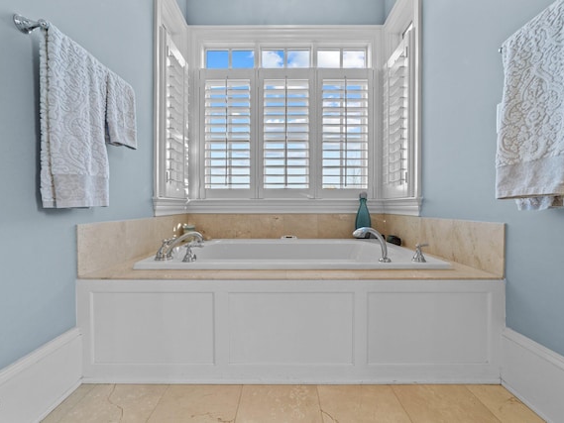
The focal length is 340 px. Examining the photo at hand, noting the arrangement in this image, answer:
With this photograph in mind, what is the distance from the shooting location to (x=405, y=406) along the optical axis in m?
1.33

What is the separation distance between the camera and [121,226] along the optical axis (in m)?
1.81

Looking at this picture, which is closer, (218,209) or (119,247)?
(119,247)

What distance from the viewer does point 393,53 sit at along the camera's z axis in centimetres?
258

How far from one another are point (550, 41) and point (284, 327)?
141 cm

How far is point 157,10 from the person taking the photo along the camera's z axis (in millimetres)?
2234

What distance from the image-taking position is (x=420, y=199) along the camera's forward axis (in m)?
2.16

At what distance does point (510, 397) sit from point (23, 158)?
6.84ft

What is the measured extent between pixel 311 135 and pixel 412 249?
3.86 feet

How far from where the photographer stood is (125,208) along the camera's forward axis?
1.88 m

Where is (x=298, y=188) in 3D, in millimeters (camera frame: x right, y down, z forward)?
(138, -186, 2742)

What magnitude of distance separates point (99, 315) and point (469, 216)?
180cm

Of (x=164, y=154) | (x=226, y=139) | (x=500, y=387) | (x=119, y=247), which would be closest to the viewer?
(x=500, y=387)

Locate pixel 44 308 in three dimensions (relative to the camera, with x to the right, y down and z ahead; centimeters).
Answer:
(-91, 37, 129)

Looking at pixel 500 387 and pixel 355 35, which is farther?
pixel 355 35

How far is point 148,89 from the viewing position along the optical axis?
7.20 ft

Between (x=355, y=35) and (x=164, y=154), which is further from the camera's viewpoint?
(x=355, y=35)

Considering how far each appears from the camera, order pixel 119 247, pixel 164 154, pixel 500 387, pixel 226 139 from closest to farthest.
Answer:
pixel 500 387 → pixel 119 247 → pixel 164 154 → pixel 226 139

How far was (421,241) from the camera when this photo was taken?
213cm

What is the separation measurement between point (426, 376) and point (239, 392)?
83cm

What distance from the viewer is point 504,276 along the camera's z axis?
145 cm

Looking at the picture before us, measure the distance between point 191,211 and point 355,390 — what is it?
186cm

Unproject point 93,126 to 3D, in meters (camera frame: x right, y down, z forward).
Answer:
(-0.80, -0.36, 1.43)
